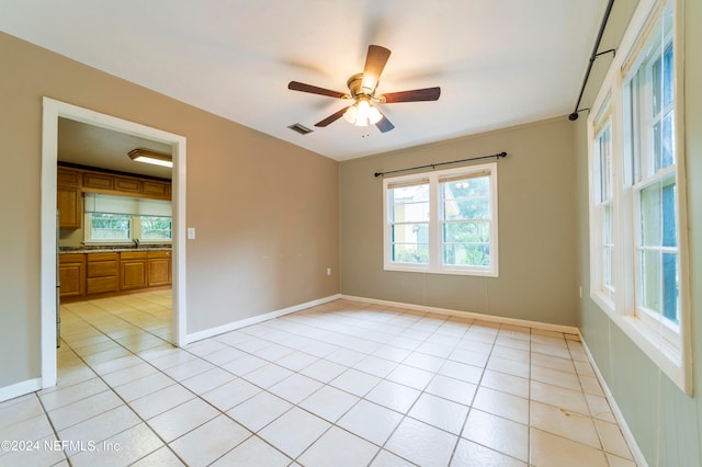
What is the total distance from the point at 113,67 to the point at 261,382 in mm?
2909

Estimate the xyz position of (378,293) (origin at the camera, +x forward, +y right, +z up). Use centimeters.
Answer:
(464, 47, -101)

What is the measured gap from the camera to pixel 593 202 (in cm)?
230

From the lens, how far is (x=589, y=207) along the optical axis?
2.39 meters

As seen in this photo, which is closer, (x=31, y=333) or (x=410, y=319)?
(x=31, y=333)

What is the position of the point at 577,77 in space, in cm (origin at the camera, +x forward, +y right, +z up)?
(248, 205, 142)

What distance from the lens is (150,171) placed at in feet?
18.3

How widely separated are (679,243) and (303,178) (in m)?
4.04

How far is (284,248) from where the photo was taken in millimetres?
4086

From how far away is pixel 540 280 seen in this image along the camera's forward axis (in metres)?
3.35

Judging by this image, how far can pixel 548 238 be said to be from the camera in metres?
3.30

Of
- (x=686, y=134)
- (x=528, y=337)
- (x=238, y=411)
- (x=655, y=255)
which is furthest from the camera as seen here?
(x=528, y=337)

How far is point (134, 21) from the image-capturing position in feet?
6.09

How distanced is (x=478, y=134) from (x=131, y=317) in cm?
558

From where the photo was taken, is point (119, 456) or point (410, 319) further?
point (410, 319)

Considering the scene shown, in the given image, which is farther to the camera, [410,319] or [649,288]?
[410,319]

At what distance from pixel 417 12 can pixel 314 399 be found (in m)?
2.69

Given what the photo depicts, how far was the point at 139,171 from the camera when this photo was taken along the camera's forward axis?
5.57 meters

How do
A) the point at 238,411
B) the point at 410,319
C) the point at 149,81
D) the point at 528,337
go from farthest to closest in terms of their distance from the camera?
the point at 410,319, the point at 528,337, the point at 149,81, the point at 238,411

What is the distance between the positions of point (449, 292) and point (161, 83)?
13.7 ft

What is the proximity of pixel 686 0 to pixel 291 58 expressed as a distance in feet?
7.10

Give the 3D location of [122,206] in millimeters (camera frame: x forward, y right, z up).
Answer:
(5977, -4998, 587)

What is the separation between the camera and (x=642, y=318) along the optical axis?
1.45m
